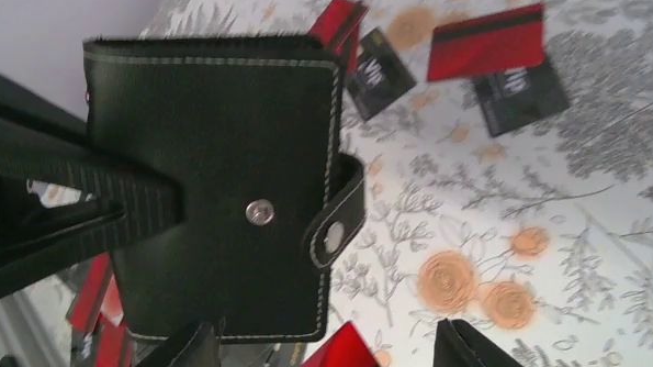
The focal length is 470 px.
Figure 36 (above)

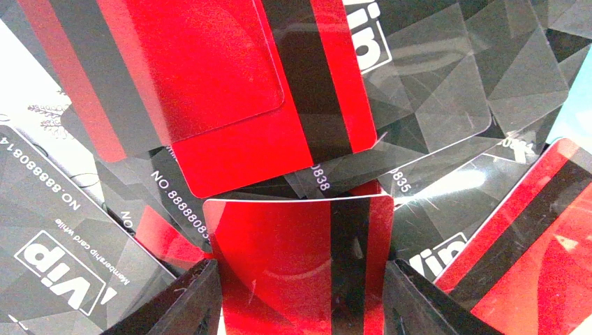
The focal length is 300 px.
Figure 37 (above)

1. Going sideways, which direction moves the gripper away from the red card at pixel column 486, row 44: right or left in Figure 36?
left
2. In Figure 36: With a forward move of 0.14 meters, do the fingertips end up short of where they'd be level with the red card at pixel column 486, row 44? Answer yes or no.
yes
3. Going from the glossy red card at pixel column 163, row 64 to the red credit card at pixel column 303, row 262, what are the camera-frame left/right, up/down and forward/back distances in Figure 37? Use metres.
right: 0.036; down: 0.054; forward: 0.014
